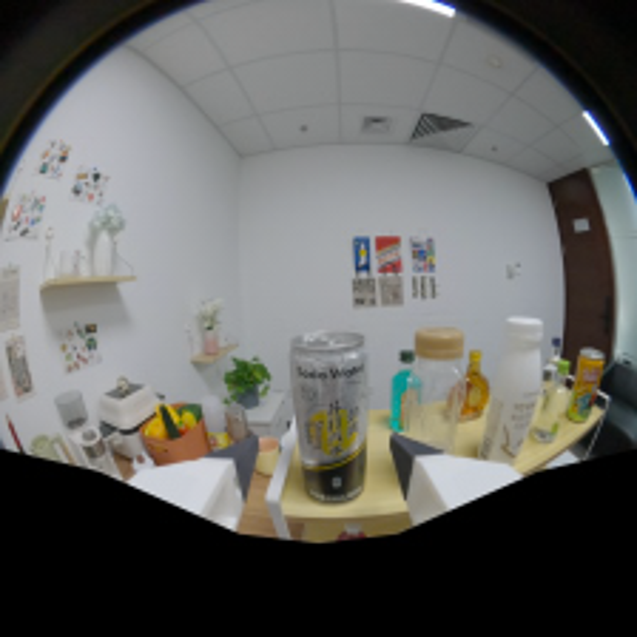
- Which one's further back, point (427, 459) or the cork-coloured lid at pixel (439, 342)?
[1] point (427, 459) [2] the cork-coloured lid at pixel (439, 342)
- [2] the cork-coloured lid at pixel (439, 342)
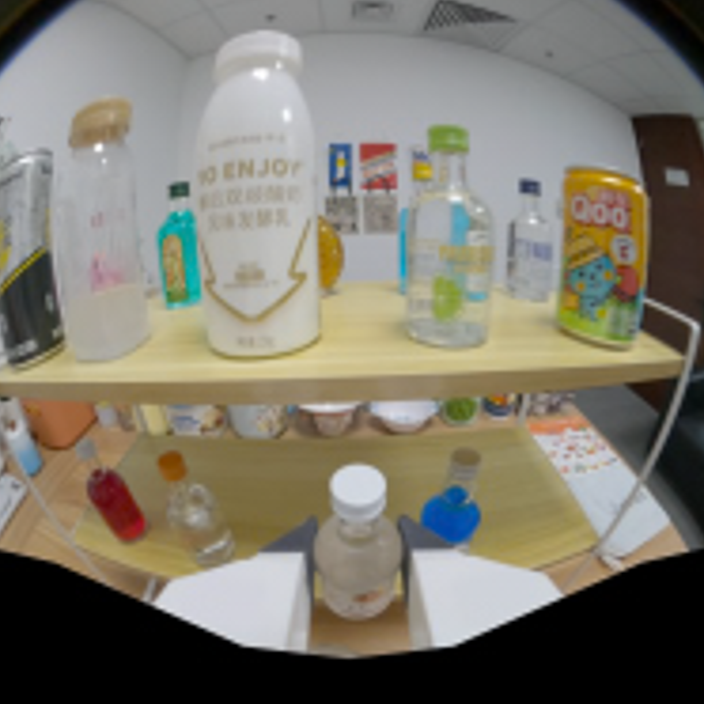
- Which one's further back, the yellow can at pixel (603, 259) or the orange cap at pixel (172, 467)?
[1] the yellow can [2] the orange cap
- [2] the orange cap
